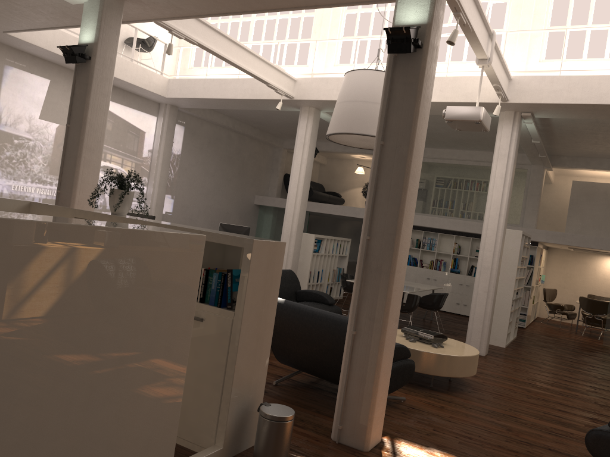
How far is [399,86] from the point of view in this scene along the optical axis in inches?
204

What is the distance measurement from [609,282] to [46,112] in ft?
60.7

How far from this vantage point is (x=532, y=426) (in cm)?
665

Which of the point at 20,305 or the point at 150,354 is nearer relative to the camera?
the point at 20,305

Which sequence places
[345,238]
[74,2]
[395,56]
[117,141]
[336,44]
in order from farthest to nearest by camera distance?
[345,238]
[117,141]
[336,44]
[74,2]
[395,56]

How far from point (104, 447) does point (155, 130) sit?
1313cm

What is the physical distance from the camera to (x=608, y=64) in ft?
33.7

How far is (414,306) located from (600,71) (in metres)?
5.65

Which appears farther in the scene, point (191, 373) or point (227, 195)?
point (227, 195)

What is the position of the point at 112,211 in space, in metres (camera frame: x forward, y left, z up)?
(5.60, 2.04, 0.18)

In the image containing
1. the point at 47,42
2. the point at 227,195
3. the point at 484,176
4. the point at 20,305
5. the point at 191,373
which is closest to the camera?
the point at 20,305

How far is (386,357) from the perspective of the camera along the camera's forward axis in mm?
5226

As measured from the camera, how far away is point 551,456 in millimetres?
5729

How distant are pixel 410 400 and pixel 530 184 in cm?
1151

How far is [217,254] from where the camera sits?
5.07 m

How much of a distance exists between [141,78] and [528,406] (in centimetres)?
1141

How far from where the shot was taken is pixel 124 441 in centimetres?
346

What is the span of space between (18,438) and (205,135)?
49.8 ft

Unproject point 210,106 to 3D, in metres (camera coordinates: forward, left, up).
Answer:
(14.74, 2.64, 3.40)

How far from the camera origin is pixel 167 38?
50.2 feet

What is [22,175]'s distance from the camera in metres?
12.0

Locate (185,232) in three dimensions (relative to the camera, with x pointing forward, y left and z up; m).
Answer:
(3.78, 0.85, -0.03)

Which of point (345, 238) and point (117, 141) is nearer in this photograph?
point (117, 141)
